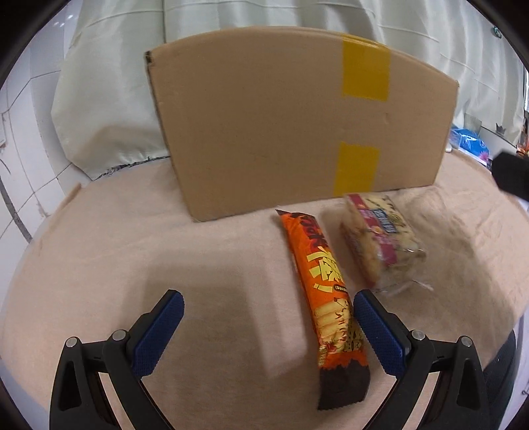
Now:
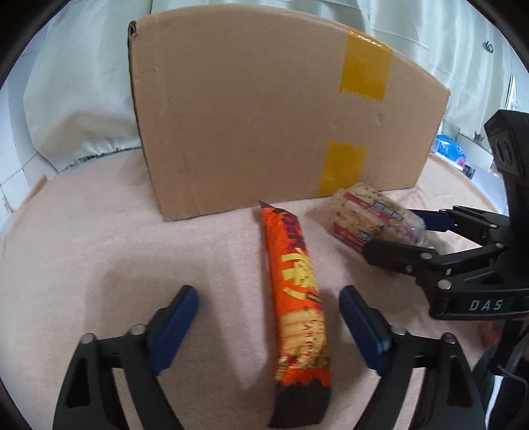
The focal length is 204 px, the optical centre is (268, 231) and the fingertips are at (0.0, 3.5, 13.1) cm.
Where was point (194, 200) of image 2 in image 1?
[219, 204]
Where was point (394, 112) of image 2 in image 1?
[401, 111]
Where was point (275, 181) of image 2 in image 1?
[291, 184]
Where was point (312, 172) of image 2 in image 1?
[326, 174]
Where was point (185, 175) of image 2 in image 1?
[209, 183]
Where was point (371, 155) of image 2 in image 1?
[382, 155]
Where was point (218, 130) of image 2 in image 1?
[235, 142]
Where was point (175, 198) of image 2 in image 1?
[202, 202]
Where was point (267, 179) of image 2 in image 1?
[284, 182]
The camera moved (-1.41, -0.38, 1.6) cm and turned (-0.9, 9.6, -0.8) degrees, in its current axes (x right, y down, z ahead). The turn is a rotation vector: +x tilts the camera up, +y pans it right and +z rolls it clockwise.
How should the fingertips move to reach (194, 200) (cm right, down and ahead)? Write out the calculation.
Match in image 1: (219, 204)
Lens distortion: too large to triangulate
Depth by eye ≈ 15.1 cm
Right of the camera ≈ -5.8 cm
Down from the camera ≈ -2.4 cm
From the fingertips = (right, down, depth) - fingertips = (-5.8, -2.4, 15.1) - (0.0, 3.5, 13.1) = (-5.8, -5.9, 2.0) cm
Between the fingers? no
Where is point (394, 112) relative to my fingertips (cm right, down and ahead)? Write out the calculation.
Match in image 1: (401, 111)
Lens distortion: too large to triangulate
Depth by eye ≈ 13.9 cm
Right of the camera ≈ 11.8 cm
Down from the camera ≈ -11.1 cm
From the fingertips = (right, down, depth) - fingertips = (11.8, -11.1, 13.9) - (0.0, 3.5, 13.1) = (11.8, -14.6, 0.8) cm
Between the fingers? no
